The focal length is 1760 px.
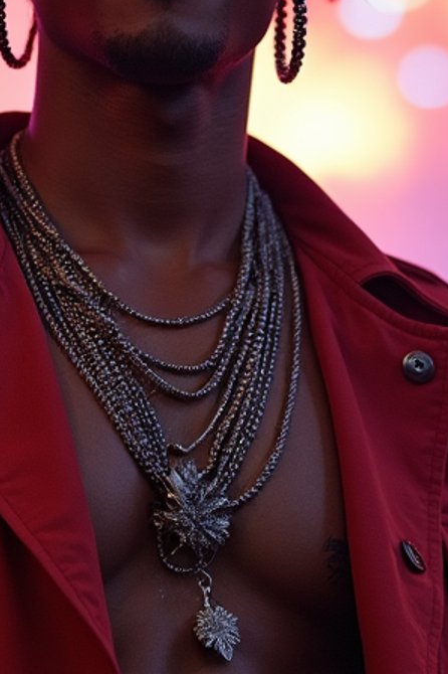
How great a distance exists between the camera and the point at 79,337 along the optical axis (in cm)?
183

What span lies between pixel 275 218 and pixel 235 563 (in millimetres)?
529

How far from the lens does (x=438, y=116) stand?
146 inches

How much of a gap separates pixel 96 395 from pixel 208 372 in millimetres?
150

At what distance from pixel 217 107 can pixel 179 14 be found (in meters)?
0.17

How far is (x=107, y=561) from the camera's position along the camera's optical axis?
5.52 feet

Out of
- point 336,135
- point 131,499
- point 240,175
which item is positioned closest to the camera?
point 131,499

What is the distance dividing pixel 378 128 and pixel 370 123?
0.02 metres

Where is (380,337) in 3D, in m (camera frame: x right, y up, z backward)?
(0.17, 0.00, -1.97)

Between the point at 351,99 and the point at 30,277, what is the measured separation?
6.34 ft

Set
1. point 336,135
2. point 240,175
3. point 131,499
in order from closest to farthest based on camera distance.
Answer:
point 131,499 → point 240,175 → point 336,135

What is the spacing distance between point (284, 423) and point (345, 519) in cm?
13

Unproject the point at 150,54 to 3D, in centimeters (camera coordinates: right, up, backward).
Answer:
(-8, 30, -186)

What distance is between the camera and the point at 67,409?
1762mm

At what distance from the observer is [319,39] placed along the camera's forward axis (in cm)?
371

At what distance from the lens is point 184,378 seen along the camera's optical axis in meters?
1.87

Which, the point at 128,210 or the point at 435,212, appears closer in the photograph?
the point at 128,210

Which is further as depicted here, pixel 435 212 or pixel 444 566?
pixel 435 212

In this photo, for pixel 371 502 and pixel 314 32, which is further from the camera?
pixel 314 32

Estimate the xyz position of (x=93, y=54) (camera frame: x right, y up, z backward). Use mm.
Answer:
(-140, 304, -1886)

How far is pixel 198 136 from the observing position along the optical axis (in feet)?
6.51

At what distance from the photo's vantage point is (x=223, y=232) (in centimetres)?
205

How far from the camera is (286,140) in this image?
12.0 feet
